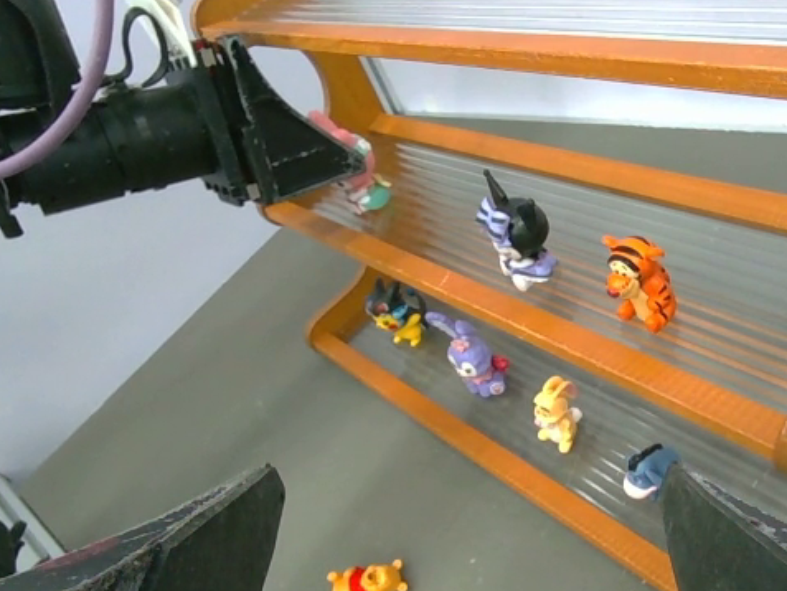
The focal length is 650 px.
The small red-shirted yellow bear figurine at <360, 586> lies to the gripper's left.
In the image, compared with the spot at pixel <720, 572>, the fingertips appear higher.
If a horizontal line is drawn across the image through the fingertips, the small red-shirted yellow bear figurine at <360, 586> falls below it.
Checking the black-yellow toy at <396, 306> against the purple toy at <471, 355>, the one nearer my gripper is the purple toy.
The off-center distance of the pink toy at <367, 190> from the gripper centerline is 8.6 cm to the left.
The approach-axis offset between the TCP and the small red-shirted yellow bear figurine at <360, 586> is 10.8 cm.
